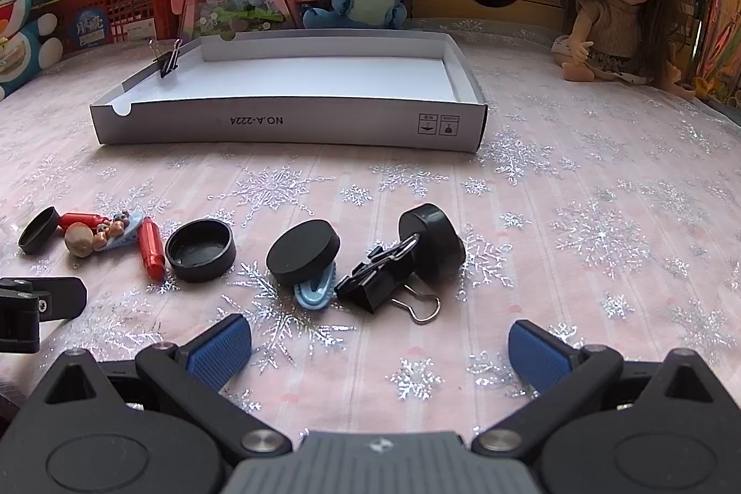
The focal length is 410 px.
If the robot shifts sideways to the camera's left, does it go away from or toward the black binder clip?
=> Toward.
Taking image rows numbered from the top, is the row of the black binder clip minus the row of the black disc negative or positive?
=> Negative.
Subtracting the camera distance of the black disc from that of the black binder clip, is the result negative or positive?
=> Positive.
In a depth visualization where nearer surfaces are drawn brighter, which would appear darker, the black disc or the black binder clip?
=> The black binder clip.
Which side should I shove the black binder clip from, right or left, so it slides out of the frame across the closer side edge?
=> Right.
From the camera's view, is it untrue that the black disc is not to the right of the doll?
=> No.
